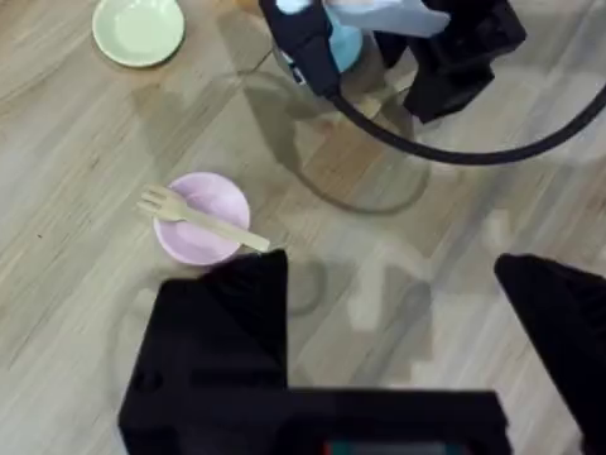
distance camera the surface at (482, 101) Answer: Roughly 17.4 inches.
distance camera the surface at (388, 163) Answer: Roughly 16.5 inches.
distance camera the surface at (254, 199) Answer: Roughly 15.8 inches.
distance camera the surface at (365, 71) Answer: Roughly 17.1 inches.
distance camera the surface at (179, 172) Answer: Roughly 15.6 inches.
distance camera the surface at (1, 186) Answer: Roughly 14.9 inches.
